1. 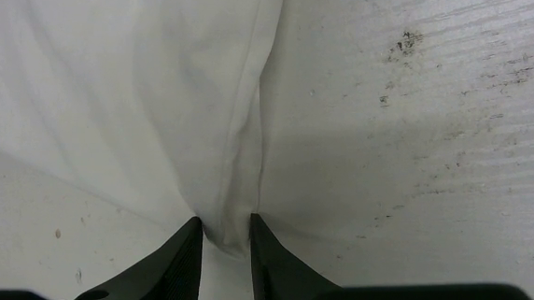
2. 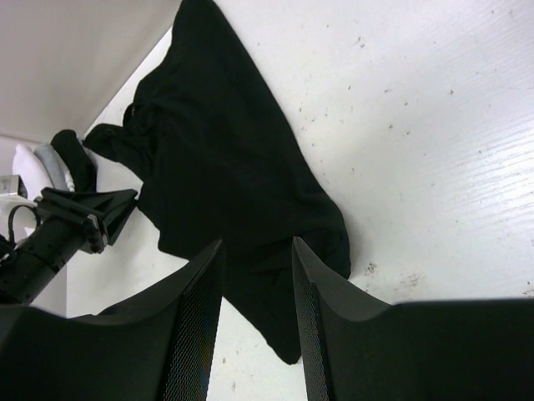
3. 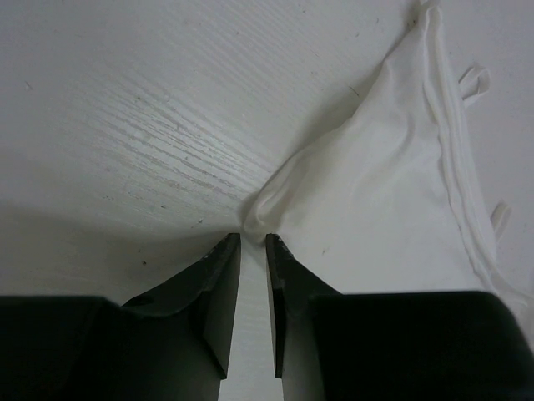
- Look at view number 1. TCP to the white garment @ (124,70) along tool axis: 0.059 metres
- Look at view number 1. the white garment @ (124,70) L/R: left
